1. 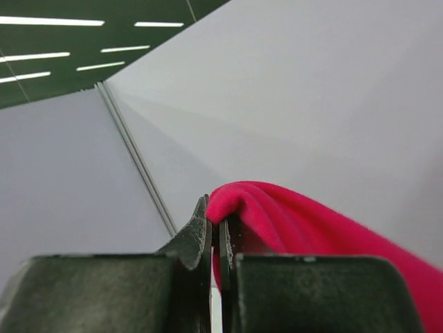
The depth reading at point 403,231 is 67.6 cm.
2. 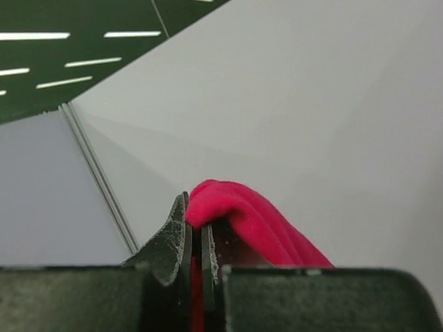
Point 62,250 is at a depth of 95.7 cm.
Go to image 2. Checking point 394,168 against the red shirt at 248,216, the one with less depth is the red shirt at 248,216.
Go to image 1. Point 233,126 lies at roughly 79.2 cm from the camera.
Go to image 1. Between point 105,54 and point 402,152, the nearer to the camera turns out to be point 402,152.
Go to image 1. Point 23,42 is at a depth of 274.3 cm.
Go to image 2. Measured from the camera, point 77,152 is 107.3 cm away.
